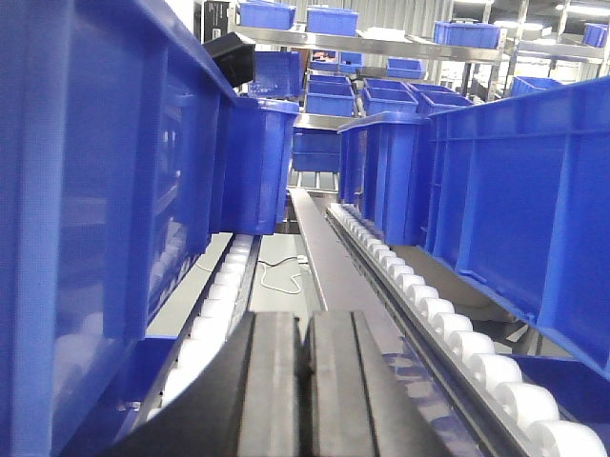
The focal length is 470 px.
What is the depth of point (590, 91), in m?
0.270
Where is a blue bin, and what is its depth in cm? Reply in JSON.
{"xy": [259, 142], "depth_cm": 57.6}
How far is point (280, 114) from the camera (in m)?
0.557
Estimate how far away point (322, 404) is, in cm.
7.4
